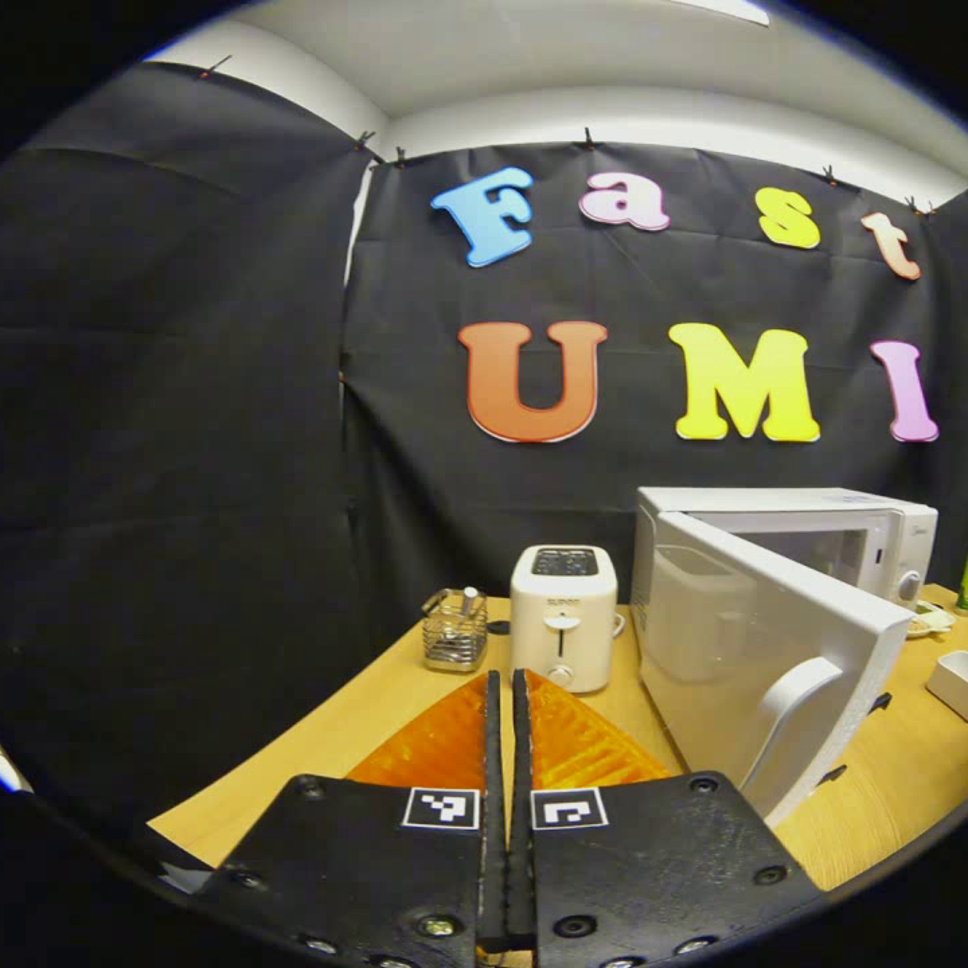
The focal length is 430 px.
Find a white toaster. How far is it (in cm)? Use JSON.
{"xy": [565, 627], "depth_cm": 44.1}
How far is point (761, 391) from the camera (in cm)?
79.6
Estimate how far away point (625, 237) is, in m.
0.817
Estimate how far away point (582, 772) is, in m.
0.079
